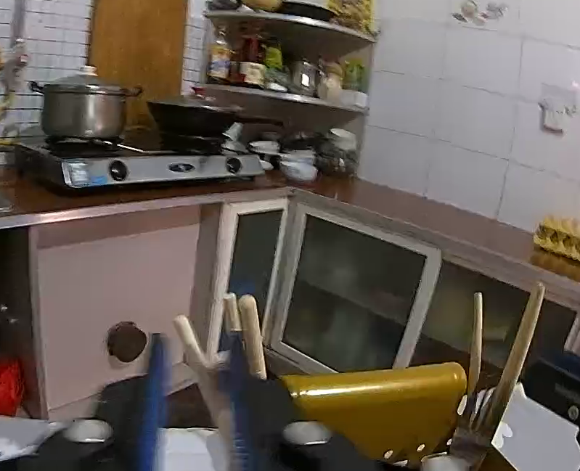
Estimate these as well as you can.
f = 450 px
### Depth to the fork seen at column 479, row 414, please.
22.2 centimeters

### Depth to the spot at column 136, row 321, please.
122.0 centimeters

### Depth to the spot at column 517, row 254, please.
120.4 centimeters

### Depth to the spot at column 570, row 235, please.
127.8 centimeters

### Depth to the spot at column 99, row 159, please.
100.3 centimeters

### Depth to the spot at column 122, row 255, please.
109.8 centimeters

